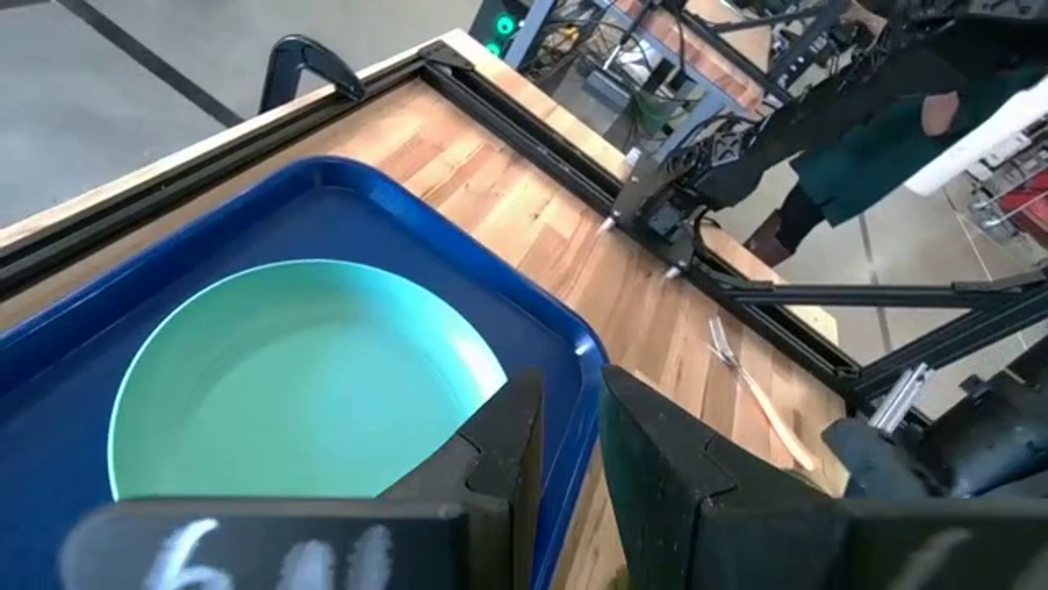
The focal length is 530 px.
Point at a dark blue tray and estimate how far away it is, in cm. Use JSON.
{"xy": [329, 210], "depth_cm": 48.7}
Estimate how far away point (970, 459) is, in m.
0.280
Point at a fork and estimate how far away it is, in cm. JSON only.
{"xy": [803, 456], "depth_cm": 61.2}
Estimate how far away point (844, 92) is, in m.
0.486
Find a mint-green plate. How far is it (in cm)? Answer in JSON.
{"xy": [315, 371], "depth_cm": 38.2}
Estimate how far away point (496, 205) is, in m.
0.617
